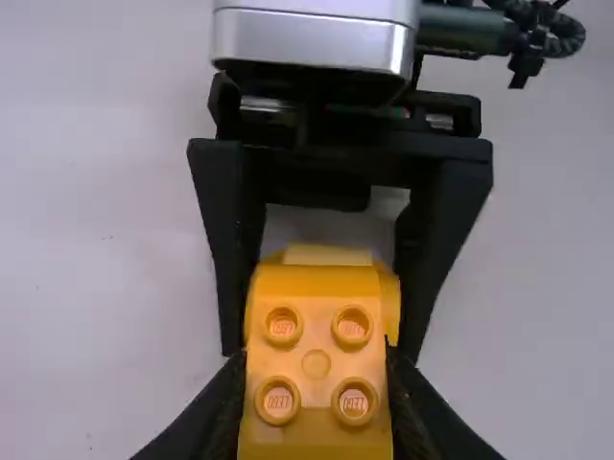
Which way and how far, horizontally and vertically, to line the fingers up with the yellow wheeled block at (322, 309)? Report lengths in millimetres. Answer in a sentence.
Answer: Translate 1 mm right and 17 mm up.
